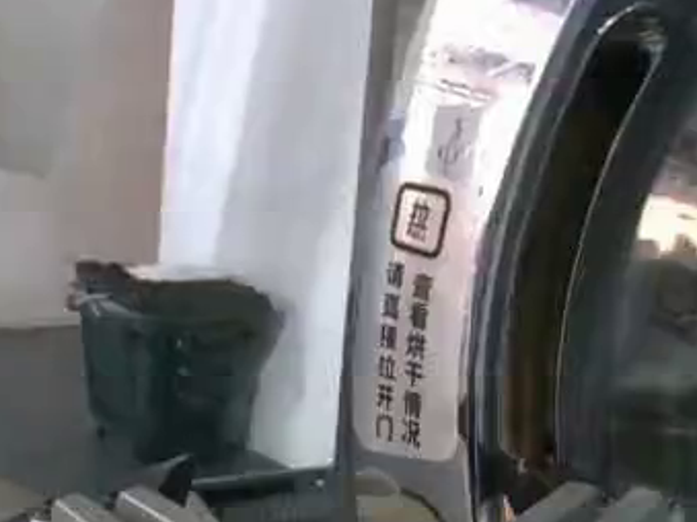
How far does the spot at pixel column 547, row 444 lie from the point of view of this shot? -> About 23.9 centimetres
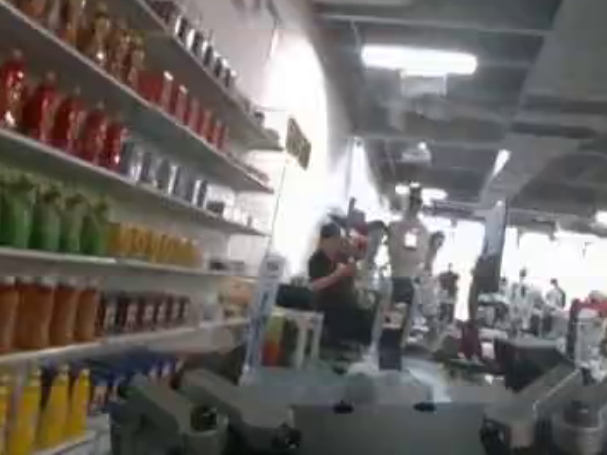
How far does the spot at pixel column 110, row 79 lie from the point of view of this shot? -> About 198.1 centimetres
